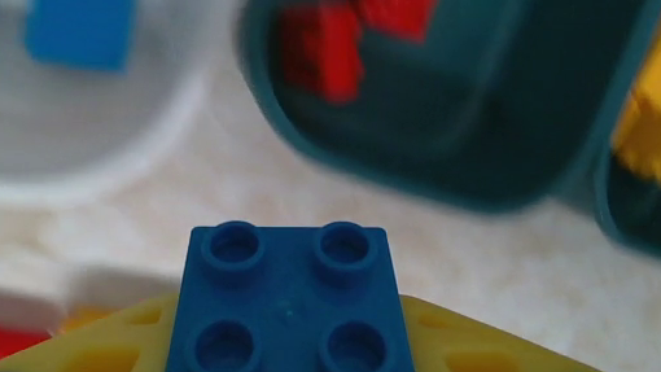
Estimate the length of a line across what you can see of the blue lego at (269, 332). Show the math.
Actual size ≈ 3.1 cm
Endpoints: (174, 332), (406, 332)
Size in pixels = 406 − 174 = 232 px
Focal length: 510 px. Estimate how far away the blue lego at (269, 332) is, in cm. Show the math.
Distance from the camera = focal length × actual size ÷ size in pixels = 510 × 3.1 ÷ 232 = 6.8 cm
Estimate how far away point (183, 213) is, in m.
0.230
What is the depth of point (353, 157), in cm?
18.4
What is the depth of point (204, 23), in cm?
15.3
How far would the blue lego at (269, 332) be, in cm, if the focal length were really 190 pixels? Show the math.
Distance from the camera = focal length × actual size ÷ size in pixels = 190 × 3.1 ÷ 232 = 2.5 cm
